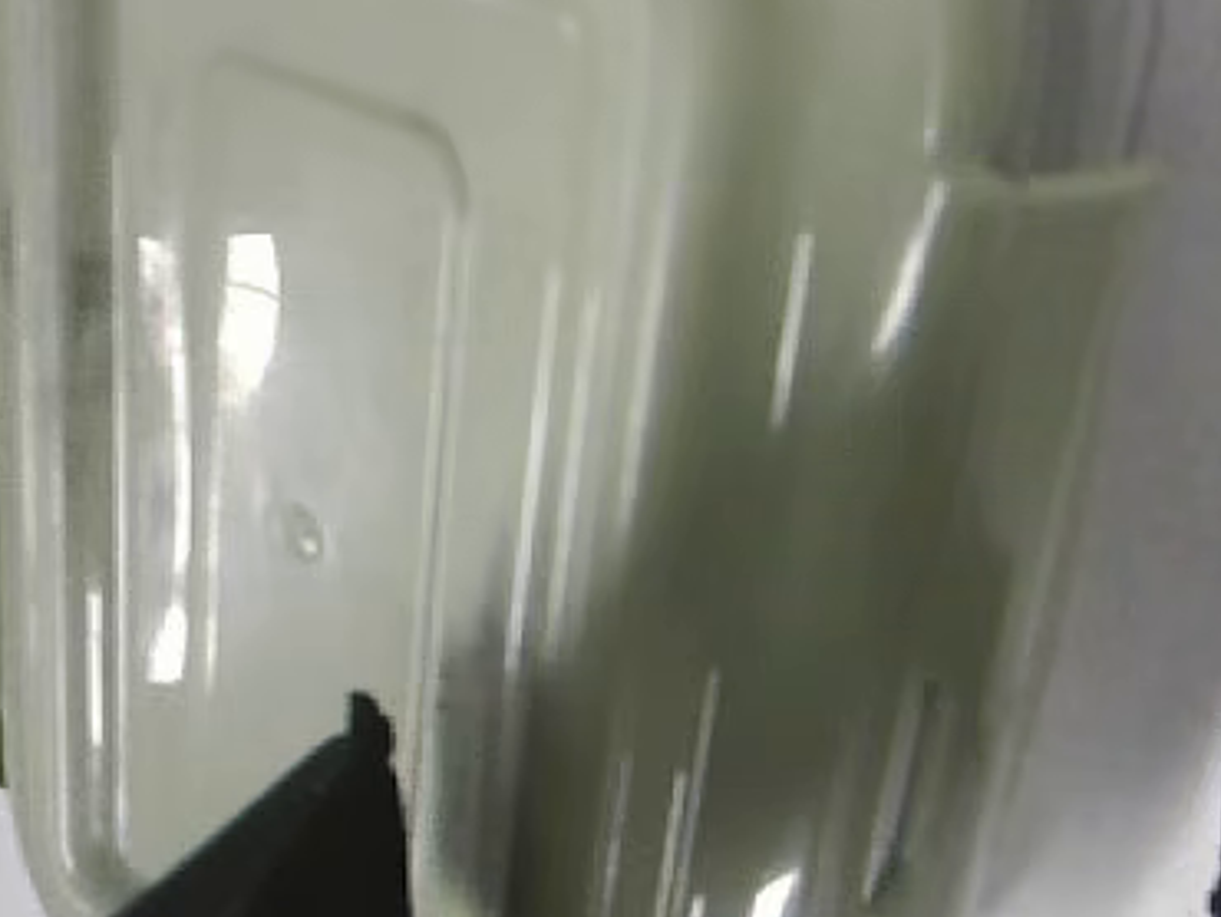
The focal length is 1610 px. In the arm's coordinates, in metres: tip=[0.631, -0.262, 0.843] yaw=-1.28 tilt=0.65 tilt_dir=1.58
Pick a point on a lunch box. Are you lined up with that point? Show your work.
Lunch box: pixel (559, 519)
Going straight down, the gripper lands at: (810, 830)
Gap right in the picture ≈ -0.014 m
Gap up in the picture ≈ 0.025 m
Picture right, in the arm's axes = (cos(yaw), sin(yaw)) = (cos(-1.28), sin(-1.28)) = (0.287, -0.958)
Picture up, in the arm's axes = (-sin(yaw), cos(yaw)) = (0.958, 0.287)
Move = gap right × picture right + gap up × picture up = -0.014 × (0.287, -0.958) + 0.025 × (0.958, 0.287) = (0.020, 0.021) m
New position = tip + move = (0.631, -0.262) + (0.020, 0.021) = (0.651, -0.241) m
Distance to move = √(0.020² + 0.021²) = 0.029 m
Lined up (within 0.02 m)? 0.029 ≥ 0.02, so no
